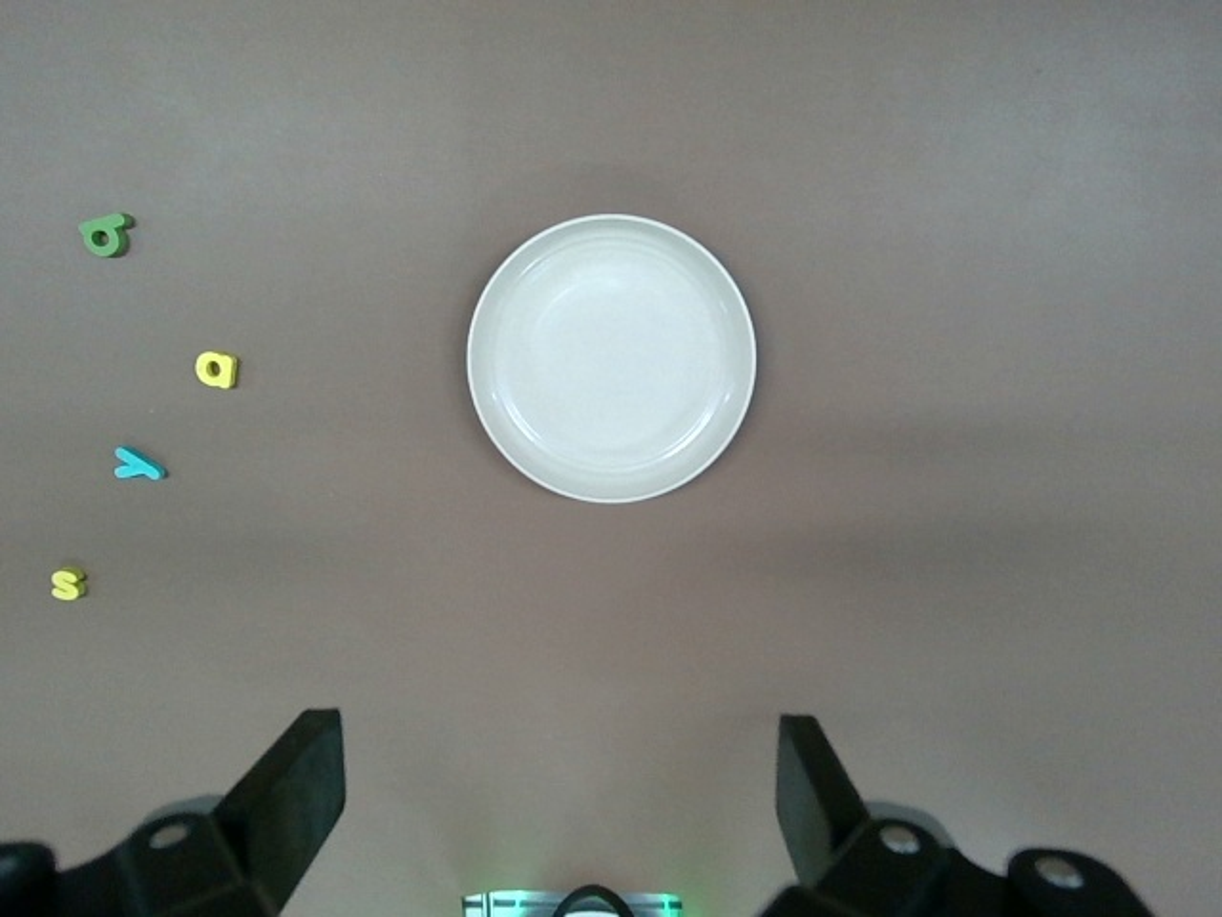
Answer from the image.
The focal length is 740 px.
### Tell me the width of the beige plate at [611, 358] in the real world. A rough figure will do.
20 centimetres

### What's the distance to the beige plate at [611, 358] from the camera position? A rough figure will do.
53 centimetres

